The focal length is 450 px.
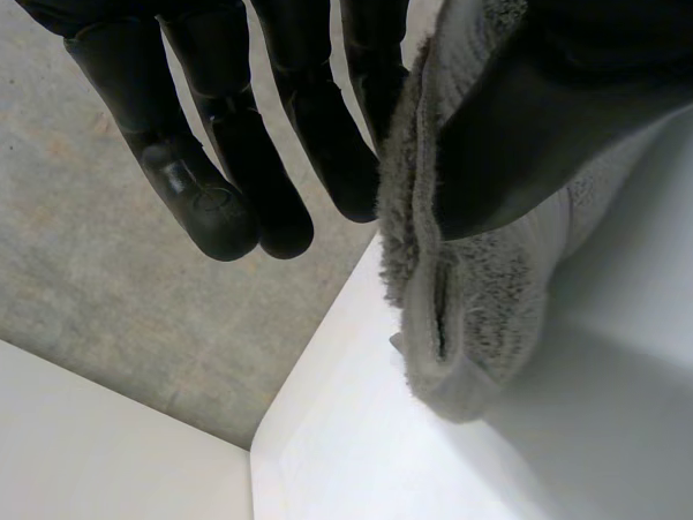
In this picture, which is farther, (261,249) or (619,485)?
(261,249)

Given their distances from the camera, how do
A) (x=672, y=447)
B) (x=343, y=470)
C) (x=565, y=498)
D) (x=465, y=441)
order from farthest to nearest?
1. (x=343, y=470)
2. (x=465, y=441)
3. (x=565, y=498)
4. (x=672, y=447)

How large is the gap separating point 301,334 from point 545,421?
51.0 centimetres

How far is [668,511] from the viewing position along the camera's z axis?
0.554 ft

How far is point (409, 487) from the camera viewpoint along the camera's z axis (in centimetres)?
31.0

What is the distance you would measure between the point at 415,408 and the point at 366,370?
0.123 m

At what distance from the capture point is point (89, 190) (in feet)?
2.033

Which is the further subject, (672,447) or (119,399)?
(119,399)

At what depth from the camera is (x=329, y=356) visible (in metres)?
0.596

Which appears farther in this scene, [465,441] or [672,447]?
[465,441]

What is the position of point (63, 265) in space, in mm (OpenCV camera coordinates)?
(-389, 8, 625)

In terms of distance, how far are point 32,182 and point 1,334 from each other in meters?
0.213

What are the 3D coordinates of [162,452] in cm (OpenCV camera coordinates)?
(-23.4, 24.5, 57.1)

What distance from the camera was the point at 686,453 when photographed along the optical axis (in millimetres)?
172

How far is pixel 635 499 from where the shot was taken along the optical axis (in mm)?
180

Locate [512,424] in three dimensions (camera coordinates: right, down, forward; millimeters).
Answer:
(96, 95, 258)

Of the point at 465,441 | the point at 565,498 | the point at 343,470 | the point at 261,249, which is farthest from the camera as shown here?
the point at 261,249

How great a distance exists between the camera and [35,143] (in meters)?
0.598

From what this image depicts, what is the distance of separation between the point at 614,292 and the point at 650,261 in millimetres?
24

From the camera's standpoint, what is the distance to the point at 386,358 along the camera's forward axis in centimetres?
44.5

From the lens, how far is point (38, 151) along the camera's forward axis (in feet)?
1.969

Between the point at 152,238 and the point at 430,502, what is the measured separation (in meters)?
0.523

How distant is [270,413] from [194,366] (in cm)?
13.6
